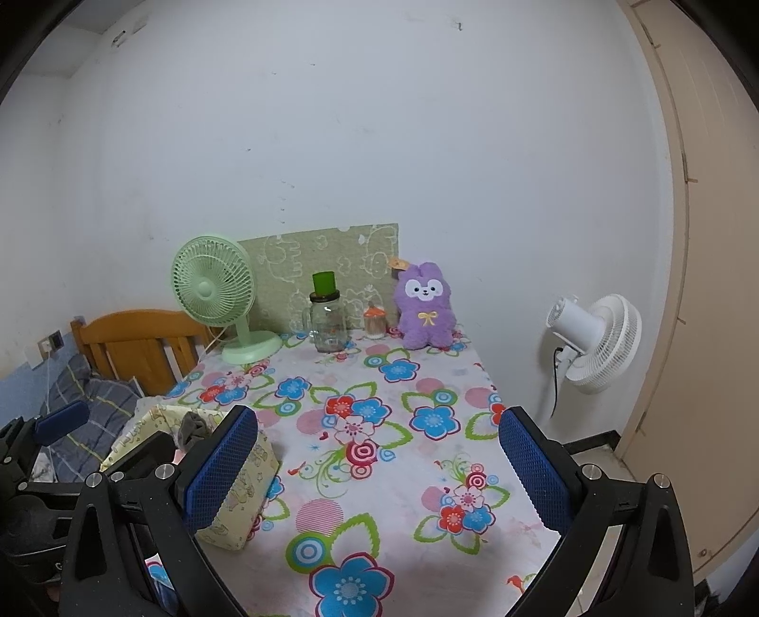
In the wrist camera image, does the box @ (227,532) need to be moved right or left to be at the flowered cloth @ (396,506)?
right
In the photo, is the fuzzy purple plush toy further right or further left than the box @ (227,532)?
right
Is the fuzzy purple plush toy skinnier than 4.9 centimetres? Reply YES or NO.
NO
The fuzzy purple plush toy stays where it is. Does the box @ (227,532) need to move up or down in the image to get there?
up
